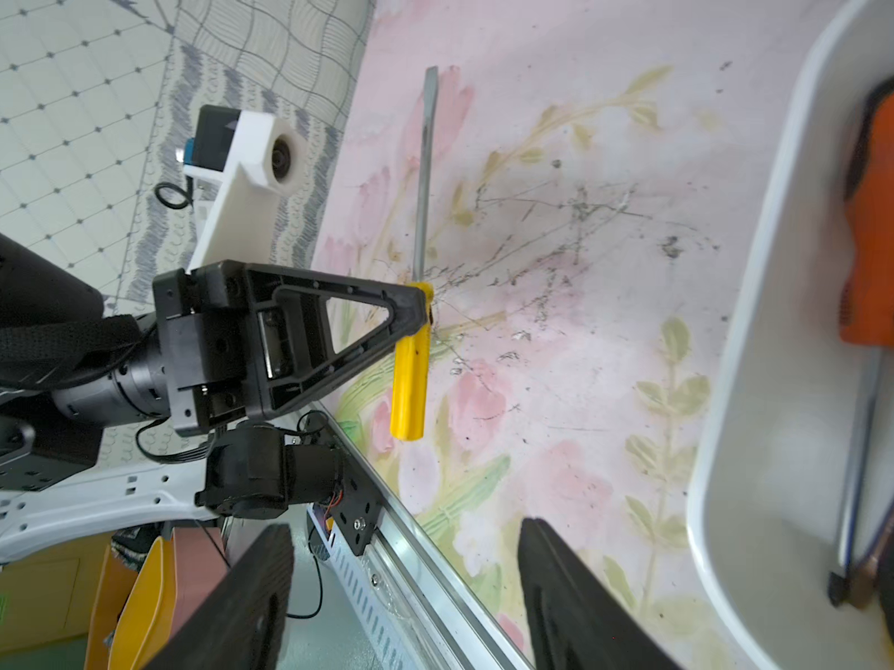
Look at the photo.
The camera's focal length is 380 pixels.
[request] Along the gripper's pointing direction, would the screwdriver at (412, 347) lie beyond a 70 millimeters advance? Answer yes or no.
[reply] Yes
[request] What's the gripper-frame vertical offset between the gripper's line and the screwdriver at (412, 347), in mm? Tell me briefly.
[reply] It's 5 millimeters up.
